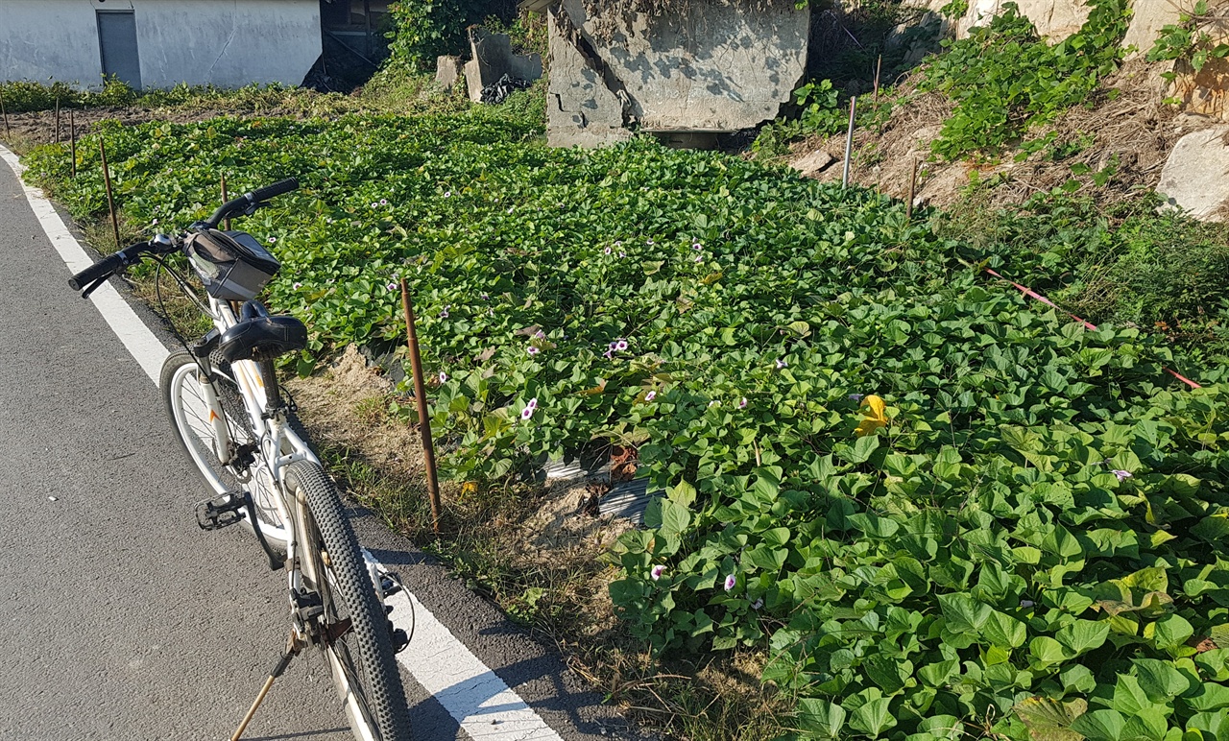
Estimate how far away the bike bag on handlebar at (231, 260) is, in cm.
293.6
